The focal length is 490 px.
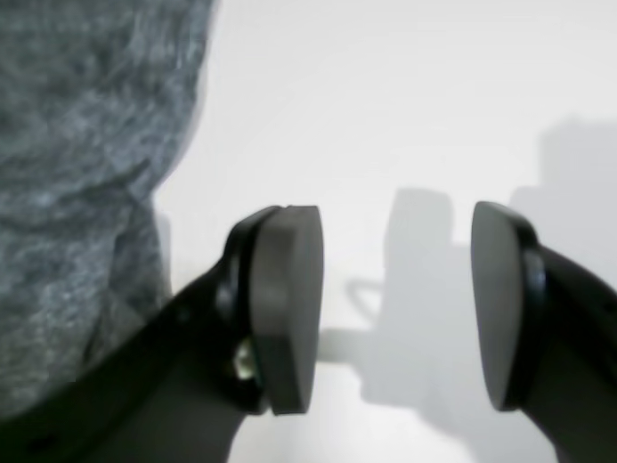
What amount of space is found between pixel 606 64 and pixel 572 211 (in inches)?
2.05

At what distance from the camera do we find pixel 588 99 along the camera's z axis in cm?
15.4

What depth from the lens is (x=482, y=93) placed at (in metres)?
0.167

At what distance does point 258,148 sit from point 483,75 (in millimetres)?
88

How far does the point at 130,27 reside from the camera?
0.221 meters

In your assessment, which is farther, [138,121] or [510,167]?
[138,121]

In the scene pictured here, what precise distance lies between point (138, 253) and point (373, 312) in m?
0.098

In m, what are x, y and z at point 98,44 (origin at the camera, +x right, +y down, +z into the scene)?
(-0.087, -0.079, 0.227)

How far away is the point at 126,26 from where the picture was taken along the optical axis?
0.222 m

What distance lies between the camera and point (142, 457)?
0.213ft

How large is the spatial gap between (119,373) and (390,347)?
0.111 metres

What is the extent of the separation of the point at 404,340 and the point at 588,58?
116mm

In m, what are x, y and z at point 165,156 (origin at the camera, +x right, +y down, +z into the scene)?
(-0.055, -0.030, 0.207)

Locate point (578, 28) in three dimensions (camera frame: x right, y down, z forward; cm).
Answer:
(9.3, -7.1, 15.8)

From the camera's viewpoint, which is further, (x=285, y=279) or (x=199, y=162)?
(x=199, y=162)

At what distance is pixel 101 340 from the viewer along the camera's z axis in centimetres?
21.0

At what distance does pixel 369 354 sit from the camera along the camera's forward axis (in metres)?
0.168

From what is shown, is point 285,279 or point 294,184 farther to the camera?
point 294,184

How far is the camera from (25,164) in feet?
0.750

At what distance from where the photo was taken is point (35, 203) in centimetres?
22.2

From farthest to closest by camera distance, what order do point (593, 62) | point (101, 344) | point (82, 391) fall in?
1. point (101, 344)
2. point (593, 62)
3. point (82, 391)

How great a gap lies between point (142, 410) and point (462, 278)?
121 mm

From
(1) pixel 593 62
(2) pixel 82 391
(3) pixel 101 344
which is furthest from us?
(3) pixel 101 344
